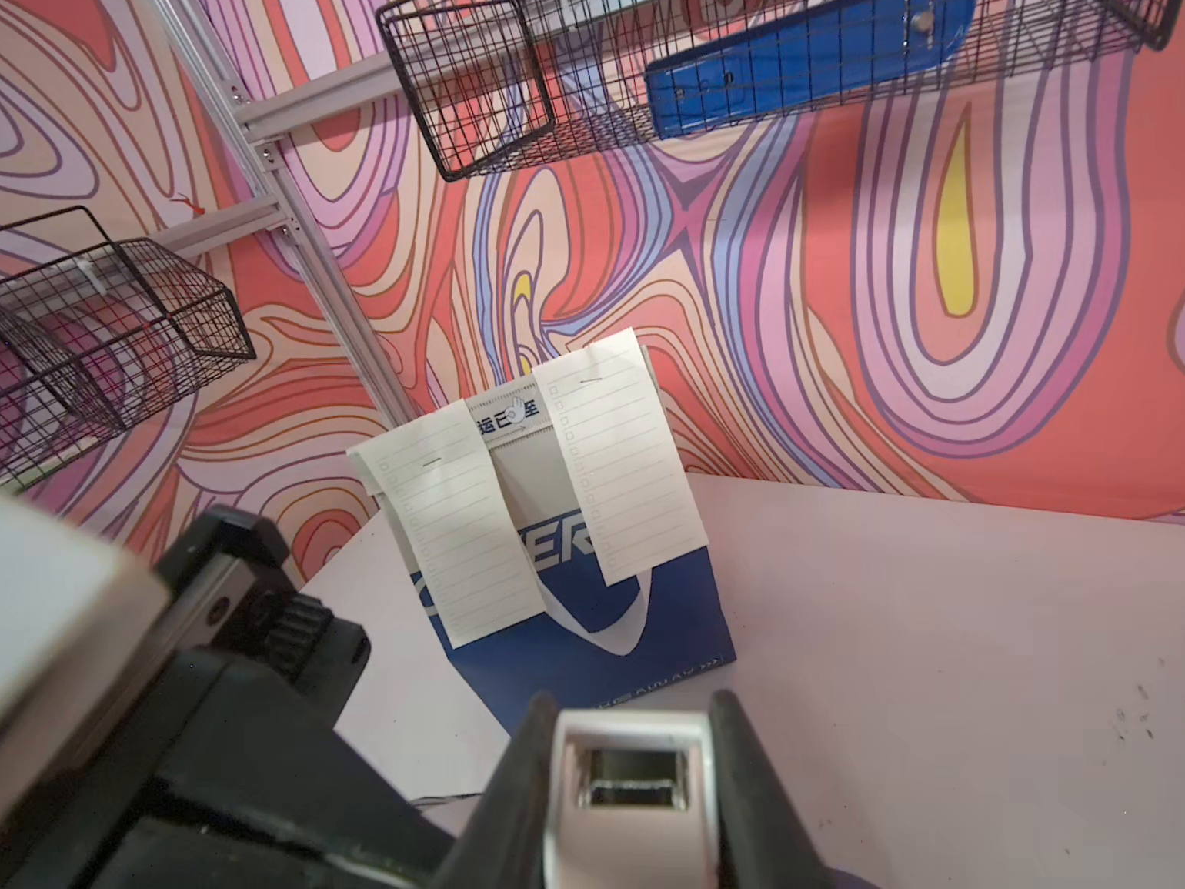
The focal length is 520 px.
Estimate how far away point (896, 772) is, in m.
0.351
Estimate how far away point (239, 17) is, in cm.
56.1
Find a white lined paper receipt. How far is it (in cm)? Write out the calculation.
Location: (599, 393)
Opposite edges: (582, 348), (658, 564)
Apparent size = √((658 - 582)² + (564 - 348)²) = 229 px
Physical size ≈ 14.1 cm
Depth = focal length · physical size / apparent size = 520 · 14.1 / 229 = 32.0 cm
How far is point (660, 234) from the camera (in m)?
0.514
